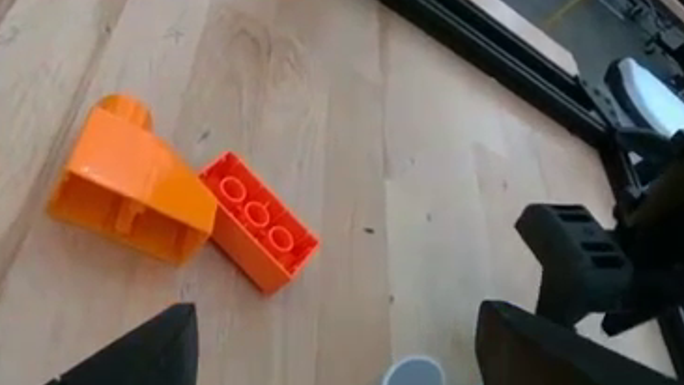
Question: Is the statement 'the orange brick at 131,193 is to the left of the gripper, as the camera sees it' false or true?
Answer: true

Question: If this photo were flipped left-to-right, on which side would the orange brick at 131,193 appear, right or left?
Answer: right

